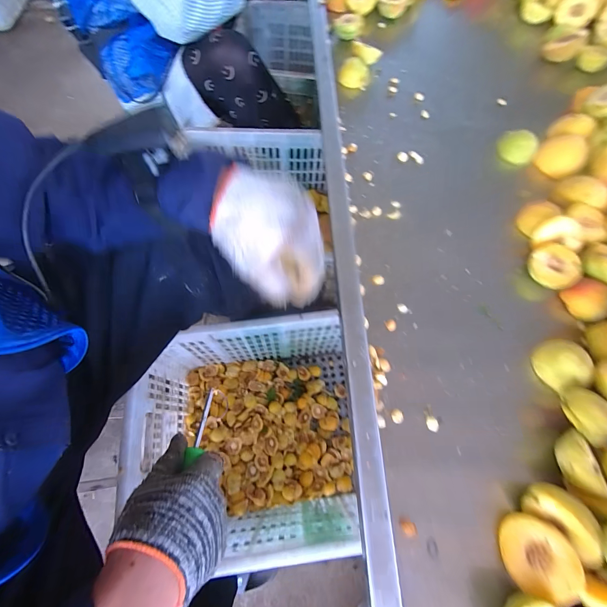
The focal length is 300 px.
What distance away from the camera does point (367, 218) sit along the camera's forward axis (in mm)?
483

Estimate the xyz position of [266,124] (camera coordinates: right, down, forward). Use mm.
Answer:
(-94, -454, 767)

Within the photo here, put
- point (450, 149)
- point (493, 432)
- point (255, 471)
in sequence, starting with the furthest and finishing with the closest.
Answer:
point (255, 471)
point (450, 149)
point (493, 432)

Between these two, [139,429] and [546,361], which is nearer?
[546,361]

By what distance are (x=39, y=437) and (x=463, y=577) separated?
0.423 m

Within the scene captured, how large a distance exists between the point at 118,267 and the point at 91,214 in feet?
0.356

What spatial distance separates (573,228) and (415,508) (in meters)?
0.422

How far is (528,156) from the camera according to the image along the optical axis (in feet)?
1.741

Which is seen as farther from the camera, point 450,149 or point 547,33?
point 547,33

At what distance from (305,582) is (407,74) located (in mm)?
1063

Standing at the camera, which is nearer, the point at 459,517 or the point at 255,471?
the point at 459,517

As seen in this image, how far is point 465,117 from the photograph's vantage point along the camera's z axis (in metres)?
0.563

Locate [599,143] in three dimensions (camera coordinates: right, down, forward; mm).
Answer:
(469, -254, 496)

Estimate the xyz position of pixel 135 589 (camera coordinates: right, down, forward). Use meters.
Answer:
(-0.123, 0.210, 0.216)

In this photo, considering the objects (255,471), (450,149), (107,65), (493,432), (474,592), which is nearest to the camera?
(474,592)

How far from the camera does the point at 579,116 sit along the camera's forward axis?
0.535 m

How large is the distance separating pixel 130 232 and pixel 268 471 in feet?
1.846

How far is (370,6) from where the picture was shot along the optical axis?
68.8 centimetres

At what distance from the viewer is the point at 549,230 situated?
43.9 cm

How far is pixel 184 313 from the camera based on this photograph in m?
0.431

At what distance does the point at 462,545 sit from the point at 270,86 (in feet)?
2.883

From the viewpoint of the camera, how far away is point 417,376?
387mm

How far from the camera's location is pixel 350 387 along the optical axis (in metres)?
0.330
